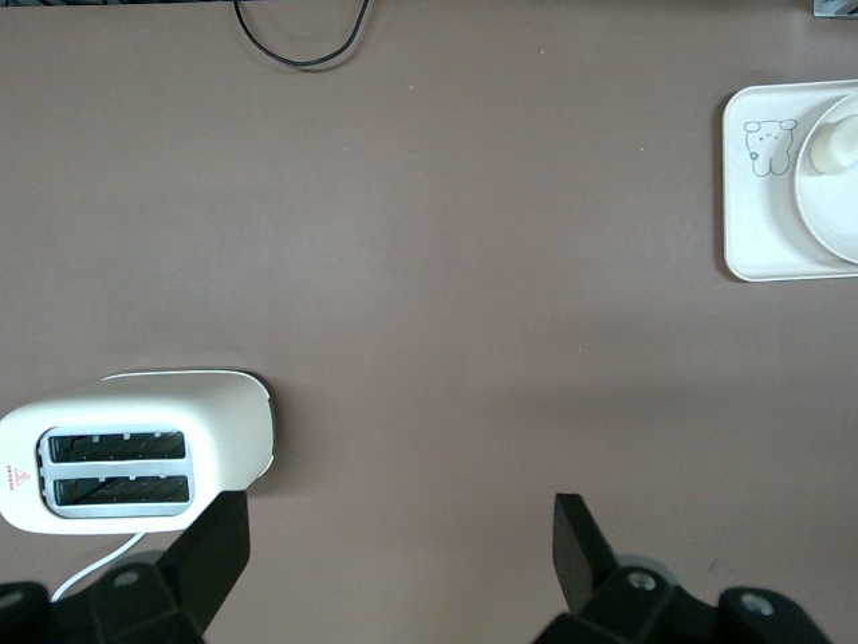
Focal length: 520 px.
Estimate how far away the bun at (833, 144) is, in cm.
56.1
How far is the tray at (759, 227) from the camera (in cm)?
59.5
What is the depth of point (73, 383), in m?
0.631
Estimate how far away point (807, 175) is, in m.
0.598
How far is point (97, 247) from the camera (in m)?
0.619
